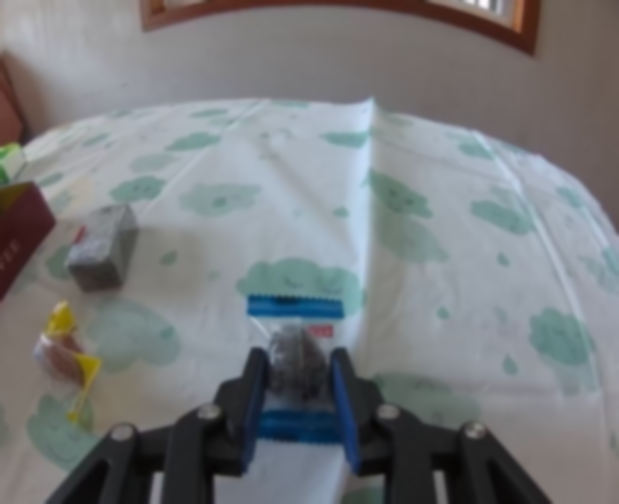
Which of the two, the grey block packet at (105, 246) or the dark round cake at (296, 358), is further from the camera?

Between the grey block packet at (105, 246) and the dark round cake at (296, 358), the more distant from the lens is the grey block packet.

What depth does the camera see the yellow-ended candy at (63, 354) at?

Along the camera's viewing axis, the yellow-ended candy at (63, 354) is 9.6 centimetres out.

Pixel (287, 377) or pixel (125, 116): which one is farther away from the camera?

Comparing pixel (287, 377) with pixel (125, 116), the object at greater depth is pixel (125, 116).

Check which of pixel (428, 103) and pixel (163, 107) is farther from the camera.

In this photo, of pixel (428, 103) and pixel (163, 107), the more distant one is pixel (428, 103).

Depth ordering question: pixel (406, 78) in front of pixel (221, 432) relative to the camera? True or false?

false

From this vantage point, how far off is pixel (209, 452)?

The camera depth at pixel (209, 452) is 5.7 centimetres.

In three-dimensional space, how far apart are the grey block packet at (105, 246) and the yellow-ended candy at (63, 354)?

The distance separating the grey block packet at (105, 246) and the yellow-ended candy at (63, 354) is roughly 6.9 centimetres.

